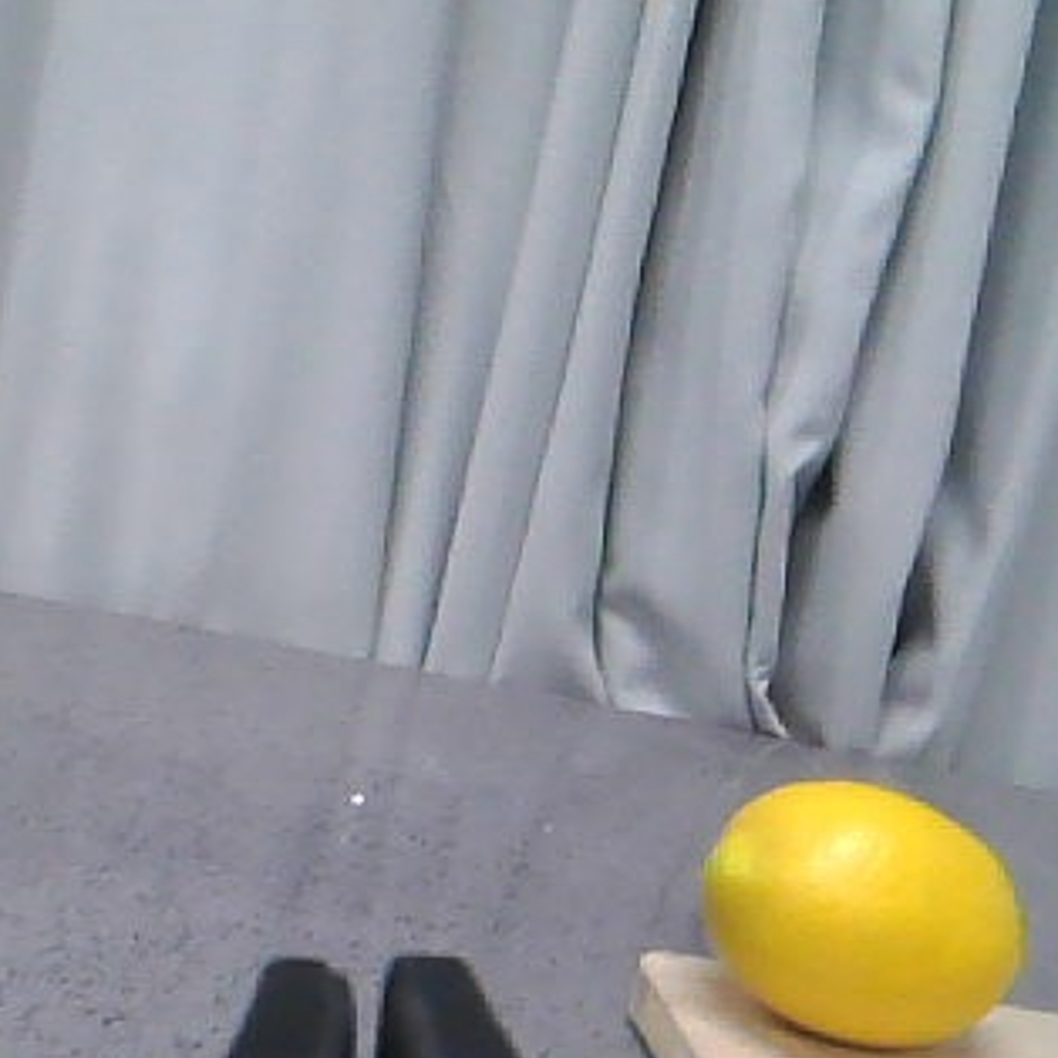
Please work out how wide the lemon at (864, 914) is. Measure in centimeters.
7.8
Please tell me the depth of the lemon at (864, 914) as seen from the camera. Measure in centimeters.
40.0
